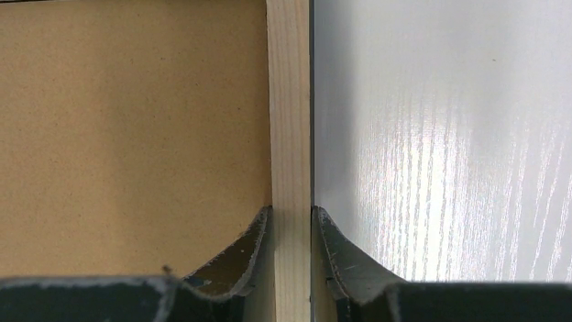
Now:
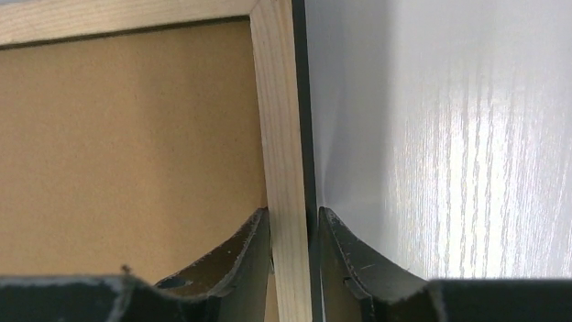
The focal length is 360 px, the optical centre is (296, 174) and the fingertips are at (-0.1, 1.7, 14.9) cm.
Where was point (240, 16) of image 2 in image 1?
out of view
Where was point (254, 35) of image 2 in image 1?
[269, 1]
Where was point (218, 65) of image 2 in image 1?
[229, 30]
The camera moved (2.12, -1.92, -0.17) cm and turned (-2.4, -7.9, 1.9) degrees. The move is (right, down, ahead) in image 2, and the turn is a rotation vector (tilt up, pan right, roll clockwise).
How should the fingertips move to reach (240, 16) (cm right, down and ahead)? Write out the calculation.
Match in image 1: out of view, so can't triangulate
Estimated depth ≈ 13.2 cm
Right of the camera = (x − centre x) × depth / focal length = (240 − 296) × 13.2 / 360 = -2.1 cm
Down from the camera = (y − centre y) × depth / focal length = (16 − 174) × 13.2 / 360 = -5.8 cm
Offset = (right, down, depth) − fingertips = (-2.1, -5.8, 13.2) − (-0.1, 1.7, 14.9) = (-2.0, -7.5, -1.7) cm
Between the fingers? no
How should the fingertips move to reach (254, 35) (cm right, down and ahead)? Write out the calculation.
Match in image 1: (269, 1)
Lens distortion: small
Without the rotation = (269, 1) rotated by (2.4, 7.9, -1.9) degrees = (313, -17)
Shift in x = 313 − 254 = 59 px
Pixels from centre = 313 − 296 = 17 px
Depth = (focal length × move right − pixels from centre × move ahead) / shift = (360 × 2.12 − 17 × (-0.17)) / 59 = (763.2 − (-2.89)) / 59 = 766.09 / 59 = 13.0 cm
Right of the camera = (x − centre x) × depth / focal length = (254 − 296) × 13.0 / 360 = -1.5 cm
Down from the camera = (y − centre y) × depth / focal length = (35 − 174) × 13.0 / 360 = -5.0 cm
Offset = (right, down, depth) − fingertips = (-1.5, -5.0, 13.0) − (-0.1, 1.7, 14.9) = (-1.4, -6.7, -1.9) cm
Between the fingers? no
